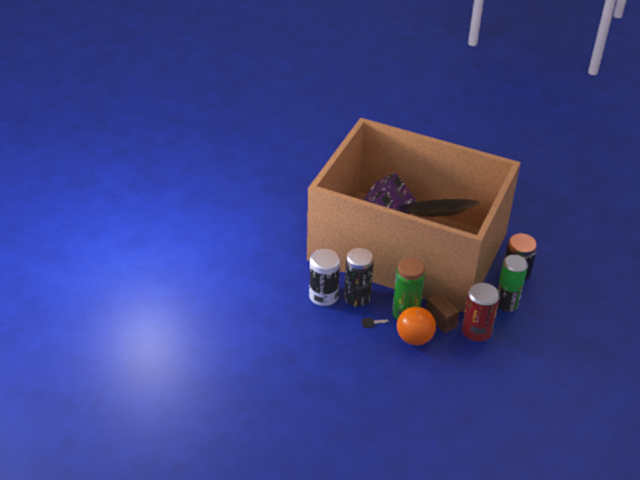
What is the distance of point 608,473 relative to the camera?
6.131 ft

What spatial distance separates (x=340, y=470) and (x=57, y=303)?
29.97 inches

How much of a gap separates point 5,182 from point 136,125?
0.395 meters

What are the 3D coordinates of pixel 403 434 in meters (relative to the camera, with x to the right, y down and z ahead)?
(0.166, 0.387, 1.926)

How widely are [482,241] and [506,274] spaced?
11.6 cm

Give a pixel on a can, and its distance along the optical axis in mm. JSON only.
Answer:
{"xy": [511, 282], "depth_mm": 2116}

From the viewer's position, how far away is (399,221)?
2.091m

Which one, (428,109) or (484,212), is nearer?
(484,212)

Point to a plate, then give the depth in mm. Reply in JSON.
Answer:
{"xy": [439, 206], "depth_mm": 2306}

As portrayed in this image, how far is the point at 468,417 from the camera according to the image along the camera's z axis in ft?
6.433

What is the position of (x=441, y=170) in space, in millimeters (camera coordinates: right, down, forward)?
(292, -167, 2326)

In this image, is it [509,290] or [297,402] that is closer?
[297,402]

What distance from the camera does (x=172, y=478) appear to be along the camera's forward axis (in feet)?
6.030

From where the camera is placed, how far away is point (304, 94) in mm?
2810

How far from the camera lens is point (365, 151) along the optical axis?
239.0cm

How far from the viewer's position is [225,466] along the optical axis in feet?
6.105

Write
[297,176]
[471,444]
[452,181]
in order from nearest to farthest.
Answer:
[471,444]
[452,181]
[297,176]

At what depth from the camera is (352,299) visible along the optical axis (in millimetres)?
2164

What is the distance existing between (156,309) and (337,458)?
55.8cm
